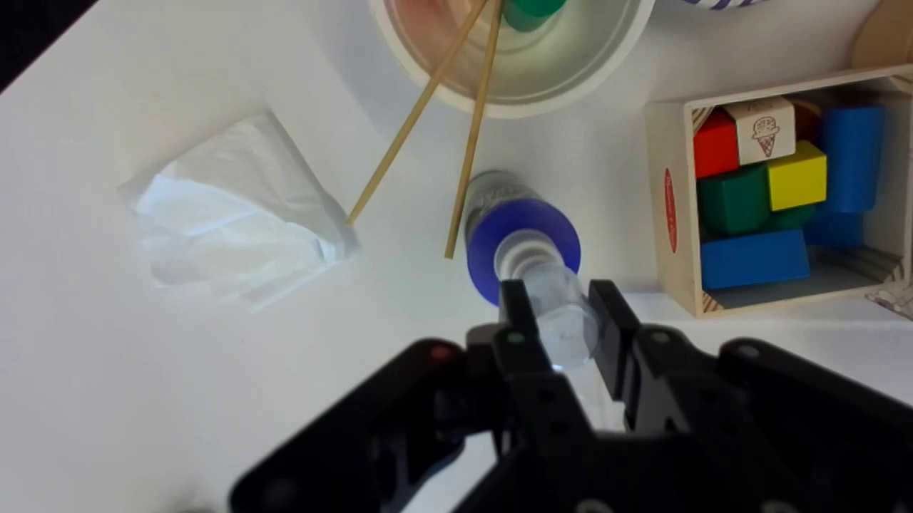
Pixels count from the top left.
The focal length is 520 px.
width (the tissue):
13.2 cm.
